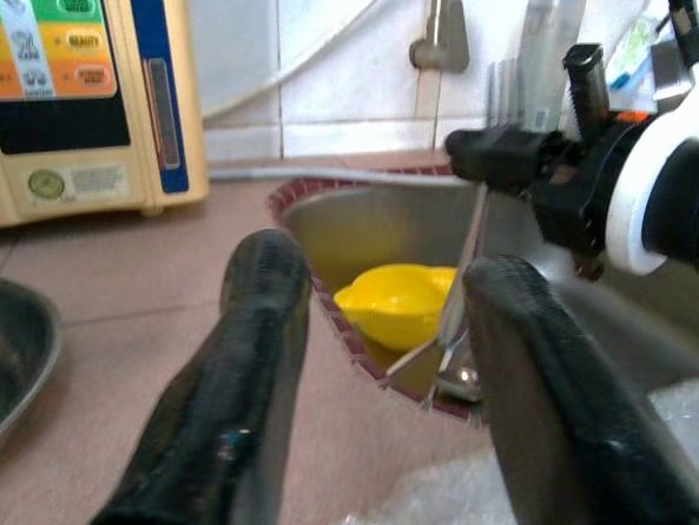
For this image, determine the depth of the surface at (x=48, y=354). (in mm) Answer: 190 millimeters
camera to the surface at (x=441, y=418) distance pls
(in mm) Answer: 199 millimeters
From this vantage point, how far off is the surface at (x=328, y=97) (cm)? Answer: 51.1 centimeters
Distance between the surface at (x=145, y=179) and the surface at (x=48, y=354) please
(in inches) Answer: 6.3 inches
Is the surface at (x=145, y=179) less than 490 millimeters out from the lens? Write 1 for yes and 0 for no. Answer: 1
